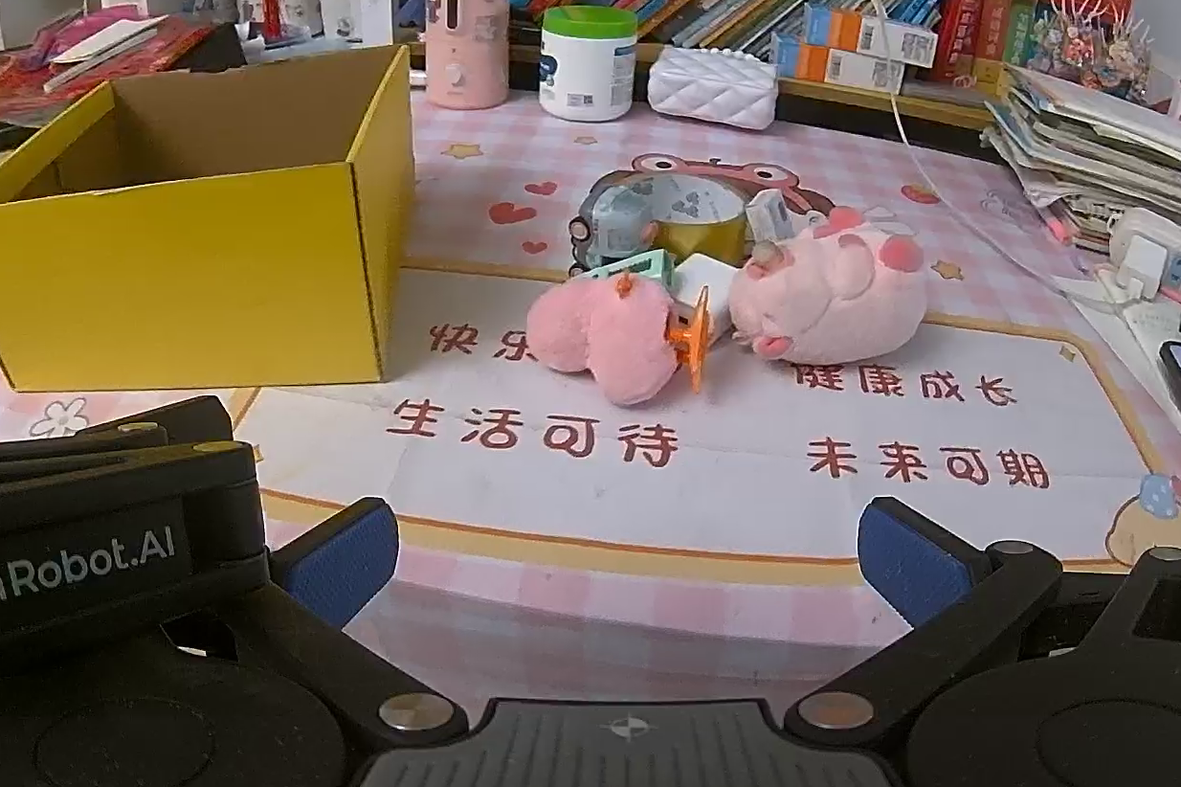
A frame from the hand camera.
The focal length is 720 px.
Between the white quilted pouch @ column 732, row 88 and the pig plush @ column 838, row 291, the one closer to the camera is the pig plush.
From the viewpoint of this photo, the yellow box @ column 189, row 231 is 28.0 cm away.
Tip to tip, the white quilted pouch @ column 732, row 88 measures about 12.4 cm.
